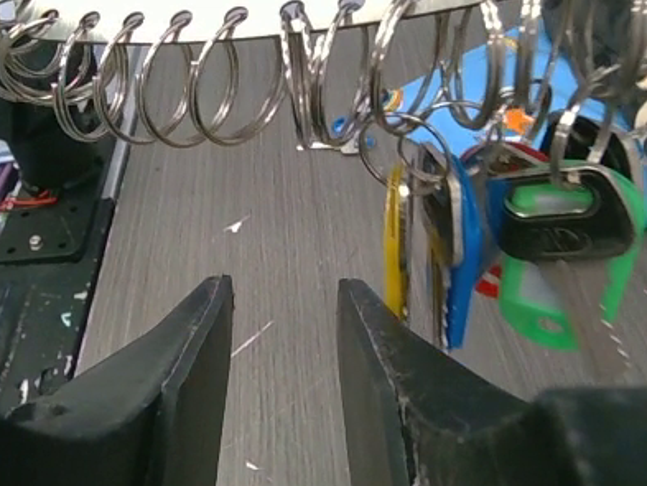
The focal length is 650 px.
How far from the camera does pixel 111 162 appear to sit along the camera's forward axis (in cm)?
55.9

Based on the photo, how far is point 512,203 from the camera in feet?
0.367

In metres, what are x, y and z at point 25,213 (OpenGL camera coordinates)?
(-0.241, 0.024, -0.509)

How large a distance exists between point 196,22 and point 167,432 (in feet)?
0.212

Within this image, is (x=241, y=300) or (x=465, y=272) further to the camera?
(x=241, y=300)

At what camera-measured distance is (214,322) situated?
0.112 meters

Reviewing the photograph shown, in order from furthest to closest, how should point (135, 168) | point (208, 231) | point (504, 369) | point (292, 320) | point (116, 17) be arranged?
point (135, 168)
point (208, 231)
point (292, 320)
point (504, 369)
point (116, 17)

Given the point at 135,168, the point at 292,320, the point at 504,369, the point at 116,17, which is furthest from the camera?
the point at 135,168

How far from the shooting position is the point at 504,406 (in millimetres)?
77

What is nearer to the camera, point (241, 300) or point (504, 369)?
point (504, 369)

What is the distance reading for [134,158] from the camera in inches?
22.17

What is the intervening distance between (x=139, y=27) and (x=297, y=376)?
314 millimetres

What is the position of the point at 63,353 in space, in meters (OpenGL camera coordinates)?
(-0.171, -0.072, -0.420)

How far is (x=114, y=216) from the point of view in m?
0.516

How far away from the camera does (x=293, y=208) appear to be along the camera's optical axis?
0.501 m

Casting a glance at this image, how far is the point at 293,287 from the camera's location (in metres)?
0.445

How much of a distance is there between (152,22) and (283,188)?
16.27 inches

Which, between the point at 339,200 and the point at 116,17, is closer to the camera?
the point at 116,17

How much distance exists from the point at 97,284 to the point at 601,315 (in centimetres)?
40.2

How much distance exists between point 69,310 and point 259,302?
0.438ft

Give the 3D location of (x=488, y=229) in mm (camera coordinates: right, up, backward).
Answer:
(29, 2, -115)

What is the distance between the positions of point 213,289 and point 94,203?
41.6 centimetres

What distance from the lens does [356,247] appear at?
1.533 ft
